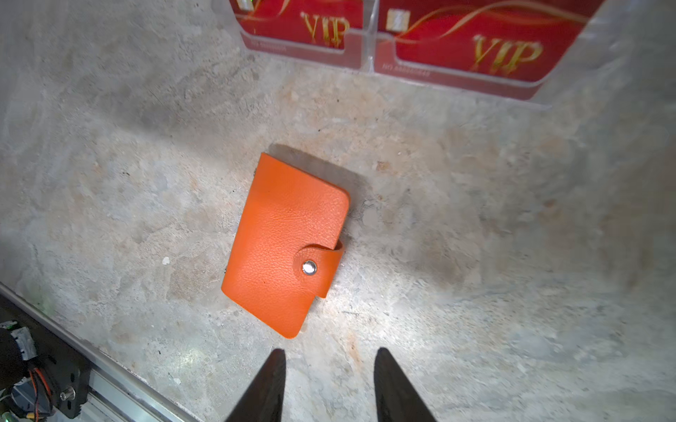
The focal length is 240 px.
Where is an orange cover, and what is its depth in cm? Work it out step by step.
Pixel: (294, 214)
Edges: (261, 320), (311, 175)
Span in pixels = √((311 - 261)² + (320 - 175)²) = 153 px
Actual span ≈ 10.4 cm
Depth = focal length · actual span / span in pixels = 240 · 10.4 / 153 = 16.3 cm
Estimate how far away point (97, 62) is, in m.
0.216
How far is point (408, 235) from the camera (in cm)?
15.5
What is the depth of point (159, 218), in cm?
21.5
